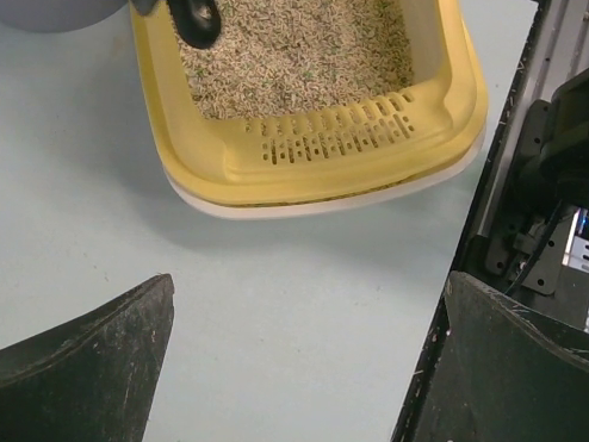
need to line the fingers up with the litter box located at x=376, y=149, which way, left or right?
Right.
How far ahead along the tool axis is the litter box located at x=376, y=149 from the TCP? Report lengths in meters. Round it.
Roughly 0.19 meters.
